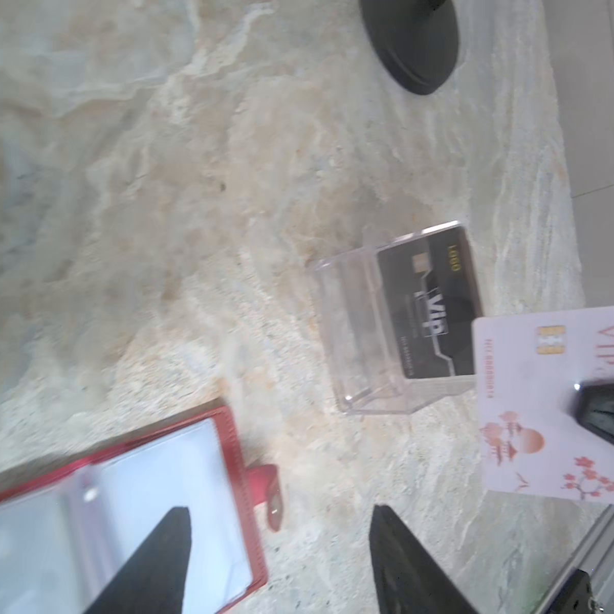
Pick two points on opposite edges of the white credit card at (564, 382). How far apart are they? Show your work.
Actual size: about 9.1 cm
Edge pixels: (559, 311), (573, 500)
Size in the image = sqrt((573 - 559)^2 + (500 - 311)^2) = 190 px
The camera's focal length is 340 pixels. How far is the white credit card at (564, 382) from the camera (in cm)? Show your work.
Distance = focal length * actual size / size in the image = 340 * 9.1 / 190 = 16.3 cm
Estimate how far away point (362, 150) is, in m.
0.273
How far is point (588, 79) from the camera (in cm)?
48.3
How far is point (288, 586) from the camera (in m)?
0.218
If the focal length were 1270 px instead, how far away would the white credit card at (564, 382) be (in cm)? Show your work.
Distance = focal length * actual size / size in the image = 1270 * 9.1 / 190 = 60.8 cm
